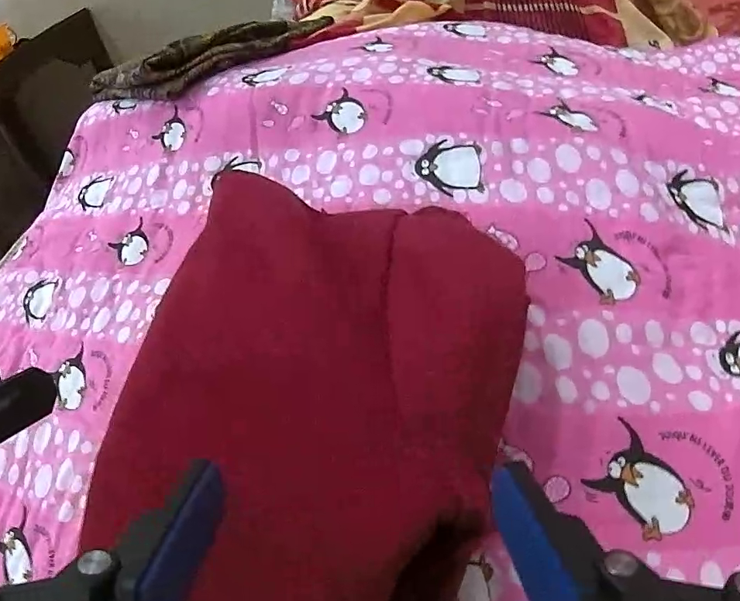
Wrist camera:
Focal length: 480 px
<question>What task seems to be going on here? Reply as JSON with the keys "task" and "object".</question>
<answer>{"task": "folding", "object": "dark red cloth"}</answer>
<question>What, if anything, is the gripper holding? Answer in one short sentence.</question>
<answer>The gripper's jaws are apart and it doesn't appear to be holding anything.</answer>
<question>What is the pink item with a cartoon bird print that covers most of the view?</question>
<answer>a penguin-print bed cover</answer>
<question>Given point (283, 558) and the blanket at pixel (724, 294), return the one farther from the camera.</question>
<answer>The blanket at pixel (724, 294).</answer>
